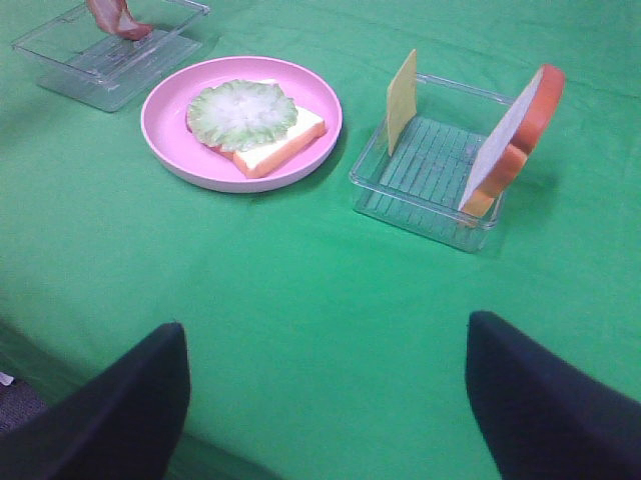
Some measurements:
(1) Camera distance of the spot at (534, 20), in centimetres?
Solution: Looks like 74.2 cm.
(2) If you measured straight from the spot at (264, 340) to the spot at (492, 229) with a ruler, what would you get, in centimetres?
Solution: Straight line: 23.6 cm.
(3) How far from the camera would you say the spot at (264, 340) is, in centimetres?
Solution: The spot at (264, 340) sits about 38.5 cm away.
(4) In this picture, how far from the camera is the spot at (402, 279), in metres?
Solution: Around 0.428 m.
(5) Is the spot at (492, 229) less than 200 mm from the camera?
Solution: No.
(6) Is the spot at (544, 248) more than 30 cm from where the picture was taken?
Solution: Yes.
